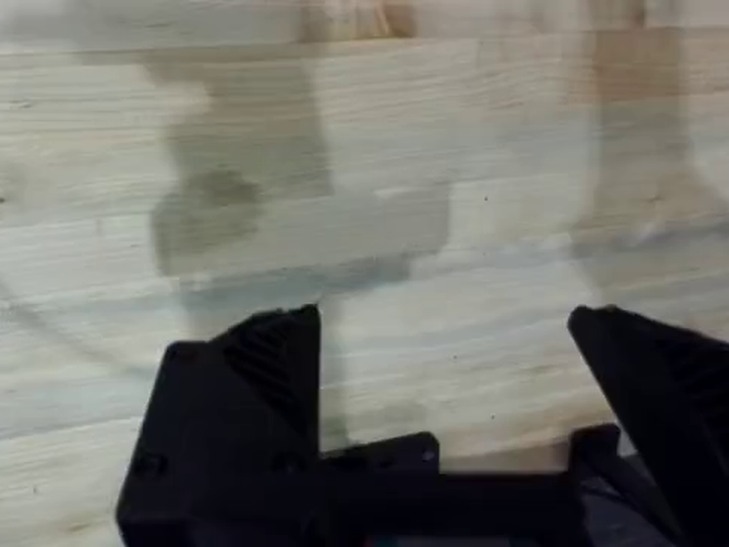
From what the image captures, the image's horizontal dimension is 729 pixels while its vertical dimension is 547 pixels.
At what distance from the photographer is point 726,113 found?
0.435m

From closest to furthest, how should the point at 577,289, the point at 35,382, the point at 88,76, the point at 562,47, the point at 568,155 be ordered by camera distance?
the point at 88,76, the point at 35,382, the point at 562,47, the point at 568,155, the point at 577,289

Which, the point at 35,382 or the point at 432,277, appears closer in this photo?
the point at 35,382

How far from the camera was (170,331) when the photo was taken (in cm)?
35.3

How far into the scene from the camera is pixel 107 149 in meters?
0.308

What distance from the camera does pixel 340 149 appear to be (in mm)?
351

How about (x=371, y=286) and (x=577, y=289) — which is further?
(x=577, y=289)

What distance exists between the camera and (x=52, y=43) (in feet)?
0.929

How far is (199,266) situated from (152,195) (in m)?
0.053

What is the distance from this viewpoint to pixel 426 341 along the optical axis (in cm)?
41.7

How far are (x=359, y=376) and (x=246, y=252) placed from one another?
0.128 m

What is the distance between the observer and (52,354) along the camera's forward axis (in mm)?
334

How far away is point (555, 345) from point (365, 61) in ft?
0.877

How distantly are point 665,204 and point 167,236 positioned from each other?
0.370m

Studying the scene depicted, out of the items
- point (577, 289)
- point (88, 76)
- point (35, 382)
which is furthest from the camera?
point (577, 289)

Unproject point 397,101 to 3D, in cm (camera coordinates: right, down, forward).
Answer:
(2.0, -10.9, 35.3)

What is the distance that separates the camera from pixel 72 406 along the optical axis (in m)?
0.348

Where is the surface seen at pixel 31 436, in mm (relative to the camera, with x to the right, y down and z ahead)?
(-219, 107, 346)

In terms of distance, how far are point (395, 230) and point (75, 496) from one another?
0.289 meters

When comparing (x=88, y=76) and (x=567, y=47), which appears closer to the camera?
(x=88, y=76)

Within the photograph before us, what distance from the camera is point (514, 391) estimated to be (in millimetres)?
458

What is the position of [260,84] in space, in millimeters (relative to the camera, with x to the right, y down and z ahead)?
(-61, -111, 323)

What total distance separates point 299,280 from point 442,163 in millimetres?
123
